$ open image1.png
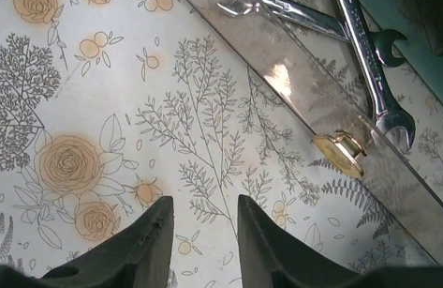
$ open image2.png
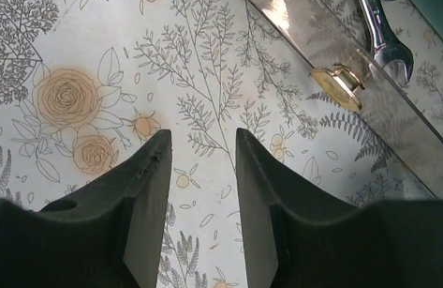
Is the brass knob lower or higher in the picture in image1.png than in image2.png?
Lower.
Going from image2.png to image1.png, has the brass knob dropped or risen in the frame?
Dropped.
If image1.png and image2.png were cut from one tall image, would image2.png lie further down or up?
Down.
